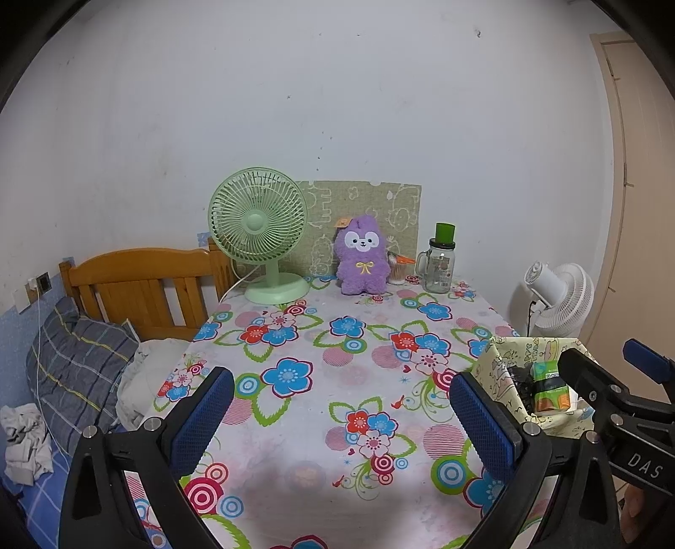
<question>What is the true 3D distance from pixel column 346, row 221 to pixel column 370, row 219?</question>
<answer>~7.1 centimeters.</answer>
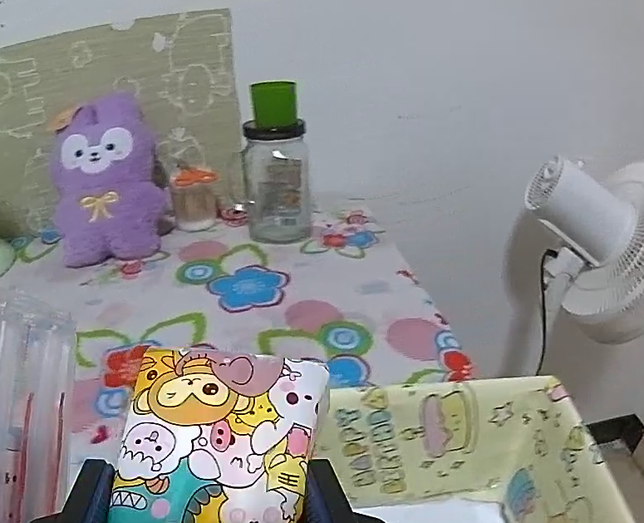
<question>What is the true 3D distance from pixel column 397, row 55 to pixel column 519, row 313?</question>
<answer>~53.5 centimeters.</answer>
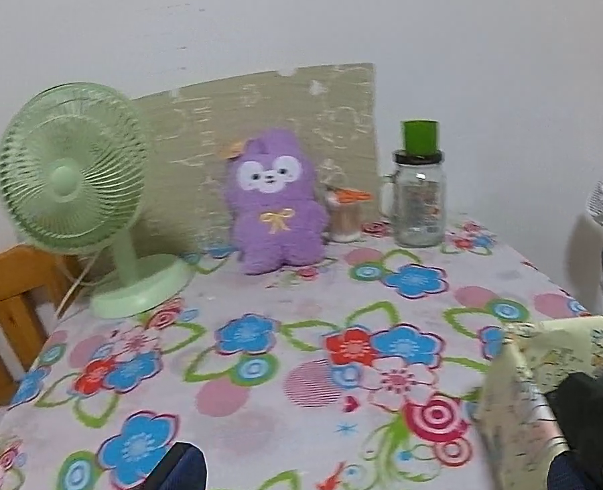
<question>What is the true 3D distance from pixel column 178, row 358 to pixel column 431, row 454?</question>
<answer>~29.4 centimeters.</answer>
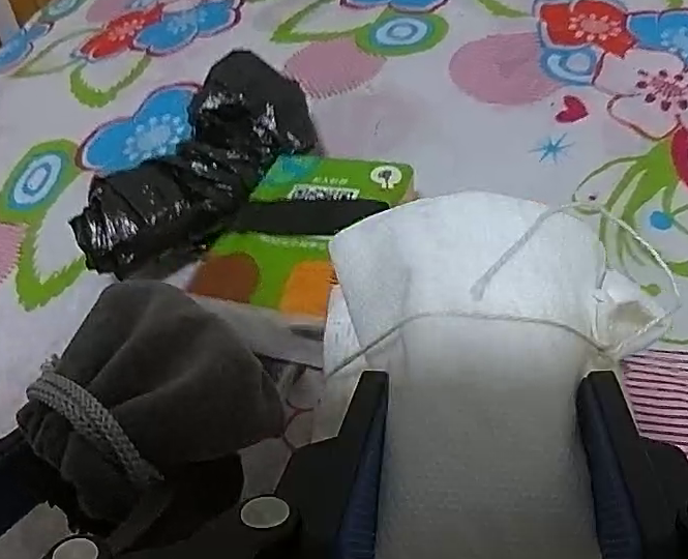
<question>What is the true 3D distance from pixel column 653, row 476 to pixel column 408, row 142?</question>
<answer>~20.1 centimeters.</answer>
